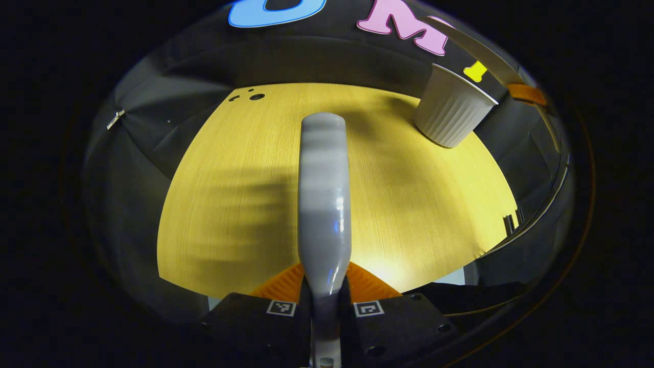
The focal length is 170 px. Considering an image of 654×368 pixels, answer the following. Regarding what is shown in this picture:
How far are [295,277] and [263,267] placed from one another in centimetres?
13.8

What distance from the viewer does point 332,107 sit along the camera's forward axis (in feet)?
1.414

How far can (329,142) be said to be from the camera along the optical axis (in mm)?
123

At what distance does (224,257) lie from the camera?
0.205 m

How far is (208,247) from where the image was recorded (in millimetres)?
208

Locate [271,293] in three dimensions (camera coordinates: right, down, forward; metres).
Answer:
(-0.036, 0.079, 0.083)

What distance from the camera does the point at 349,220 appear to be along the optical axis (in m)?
0.113

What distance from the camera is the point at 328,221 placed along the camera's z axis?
107mm

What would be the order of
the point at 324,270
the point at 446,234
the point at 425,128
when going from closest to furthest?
the point at 324,270 < the point at 446,234 < the point at 425,128

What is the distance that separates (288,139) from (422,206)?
1.091ft

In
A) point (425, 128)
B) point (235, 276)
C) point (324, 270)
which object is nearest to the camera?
point (324, 270)

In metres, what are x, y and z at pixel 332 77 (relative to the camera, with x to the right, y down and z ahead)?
(0.023, -0.475, 0.489)

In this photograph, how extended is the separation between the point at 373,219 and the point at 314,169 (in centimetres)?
19.3

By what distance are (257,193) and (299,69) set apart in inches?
20.22

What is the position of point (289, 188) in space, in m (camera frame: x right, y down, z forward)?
(-0.064, 0.002, 0.284)

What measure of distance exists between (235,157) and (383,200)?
0.318m

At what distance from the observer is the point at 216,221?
0.234 meters

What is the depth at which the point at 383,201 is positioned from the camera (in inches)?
11.41

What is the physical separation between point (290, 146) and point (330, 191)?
259mm

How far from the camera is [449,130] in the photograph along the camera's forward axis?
33.1cm

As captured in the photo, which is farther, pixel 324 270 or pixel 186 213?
pixel 186 213

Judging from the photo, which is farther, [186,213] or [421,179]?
[421,179]

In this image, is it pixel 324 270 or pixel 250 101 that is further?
pixel 250 101
